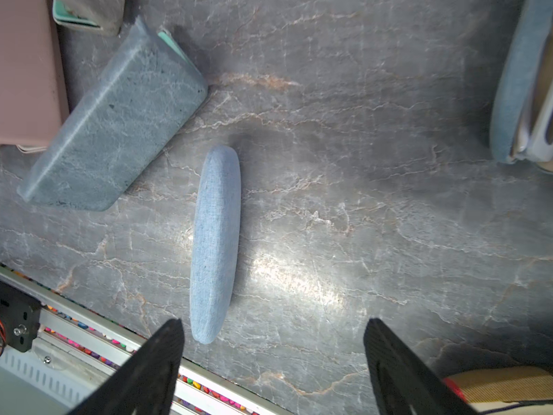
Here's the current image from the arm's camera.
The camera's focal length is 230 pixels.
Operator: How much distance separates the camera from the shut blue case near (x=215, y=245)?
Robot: The camera is 17.9 cm from the shut blue case near (x=215, y=245).
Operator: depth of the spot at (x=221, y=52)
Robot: Roughly 21.8 cm from the viewpoint.
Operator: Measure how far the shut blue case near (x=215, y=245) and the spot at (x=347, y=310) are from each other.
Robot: ~14.2 cm
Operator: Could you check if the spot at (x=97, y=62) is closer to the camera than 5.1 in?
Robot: no
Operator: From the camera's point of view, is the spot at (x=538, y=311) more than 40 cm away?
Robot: no
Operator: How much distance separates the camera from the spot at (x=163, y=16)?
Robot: Around 22.3 cm.
